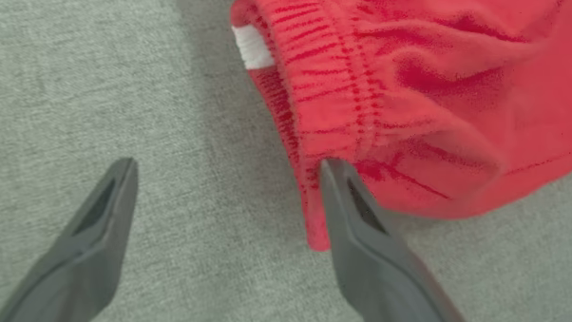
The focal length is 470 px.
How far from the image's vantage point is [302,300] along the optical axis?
0.466ft

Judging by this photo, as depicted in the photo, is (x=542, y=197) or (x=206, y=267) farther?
(x=542, y=197)

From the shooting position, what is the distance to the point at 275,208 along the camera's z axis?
0.146 m

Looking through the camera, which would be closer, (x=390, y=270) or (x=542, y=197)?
(x=390, y=270)

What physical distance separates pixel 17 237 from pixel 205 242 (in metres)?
0.052

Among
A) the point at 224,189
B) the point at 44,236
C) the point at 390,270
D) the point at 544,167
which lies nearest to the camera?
the point at 390,270

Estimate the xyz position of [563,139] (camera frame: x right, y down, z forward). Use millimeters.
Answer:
(103, -9, 185)

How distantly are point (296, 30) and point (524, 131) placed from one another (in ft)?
0.354

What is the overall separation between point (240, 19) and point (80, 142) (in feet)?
0.195

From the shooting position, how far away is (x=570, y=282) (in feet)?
0.604

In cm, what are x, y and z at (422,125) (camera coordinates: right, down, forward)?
(3.3, -0.9, 11.8)

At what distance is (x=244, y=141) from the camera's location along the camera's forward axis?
0.483 ft

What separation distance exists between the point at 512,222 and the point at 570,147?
0.038 metres

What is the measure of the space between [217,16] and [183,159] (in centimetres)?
5.4

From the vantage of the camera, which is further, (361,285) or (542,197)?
(542,197)

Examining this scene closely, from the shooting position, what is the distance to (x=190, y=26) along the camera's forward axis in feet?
0.499

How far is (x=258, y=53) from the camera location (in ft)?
0.422

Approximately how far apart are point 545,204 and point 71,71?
176mm

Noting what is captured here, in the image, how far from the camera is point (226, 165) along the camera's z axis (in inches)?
5.63

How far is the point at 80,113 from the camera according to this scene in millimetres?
131

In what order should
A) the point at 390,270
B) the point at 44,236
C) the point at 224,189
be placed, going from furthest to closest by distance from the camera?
the point at 224,189
the point at 44,236
the point at 390,270

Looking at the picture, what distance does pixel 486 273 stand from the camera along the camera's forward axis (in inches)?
6.71

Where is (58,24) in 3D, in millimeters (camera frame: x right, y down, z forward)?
(-73, -44, 136)
